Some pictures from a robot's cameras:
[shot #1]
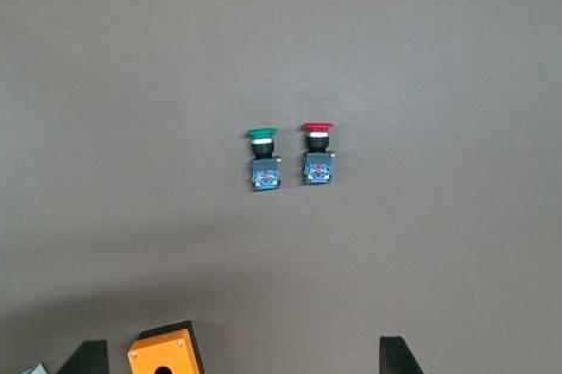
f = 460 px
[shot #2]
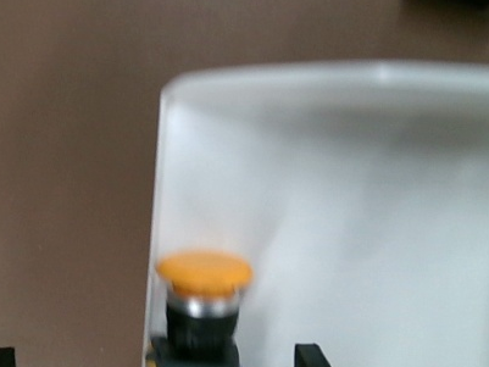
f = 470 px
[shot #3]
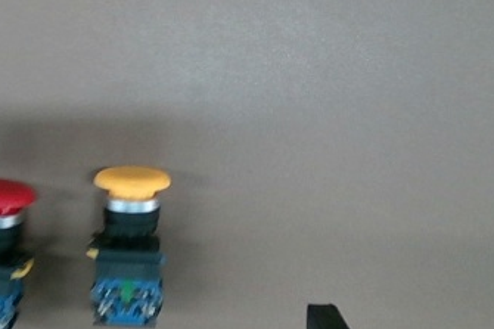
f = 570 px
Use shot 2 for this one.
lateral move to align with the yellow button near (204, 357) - 2 cm to the right
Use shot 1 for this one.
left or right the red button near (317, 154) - right
